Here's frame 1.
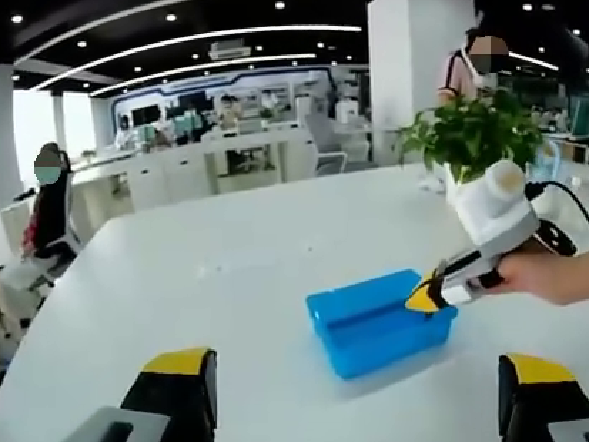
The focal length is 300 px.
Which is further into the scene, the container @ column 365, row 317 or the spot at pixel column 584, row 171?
spot at pixel column 584, row 171
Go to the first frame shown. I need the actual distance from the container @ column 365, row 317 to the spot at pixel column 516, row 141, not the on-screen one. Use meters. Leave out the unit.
0.544
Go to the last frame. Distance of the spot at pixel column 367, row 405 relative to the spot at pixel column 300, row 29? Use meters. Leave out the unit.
5.499
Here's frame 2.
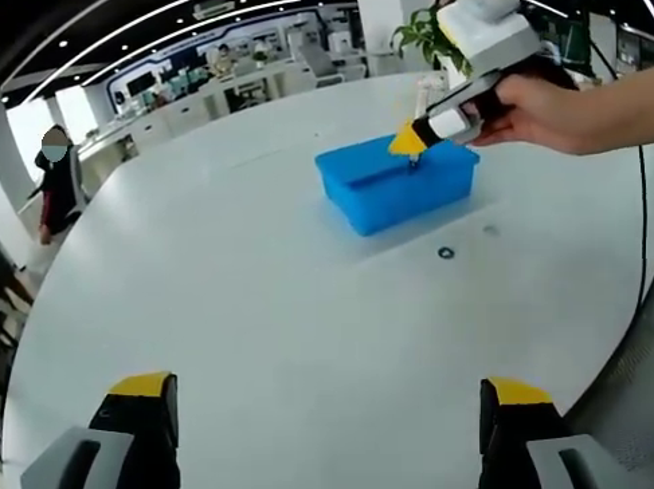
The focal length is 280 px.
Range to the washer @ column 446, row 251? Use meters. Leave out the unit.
0.258
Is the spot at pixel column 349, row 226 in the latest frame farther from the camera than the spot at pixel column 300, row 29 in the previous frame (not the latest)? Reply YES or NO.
NO.
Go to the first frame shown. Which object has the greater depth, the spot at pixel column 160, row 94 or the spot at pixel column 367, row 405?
spot at pixel column 160, row 94
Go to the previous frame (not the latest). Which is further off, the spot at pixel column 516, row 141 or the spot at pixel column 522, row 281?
spot at pixel column 516, row 141
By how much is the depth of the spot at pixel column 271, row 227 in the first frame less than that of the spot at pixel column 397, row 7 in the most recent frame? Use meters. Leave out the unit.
1.347
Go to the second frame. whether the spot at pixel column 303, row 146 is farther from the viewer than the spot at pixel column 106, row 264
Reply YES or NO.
YES.
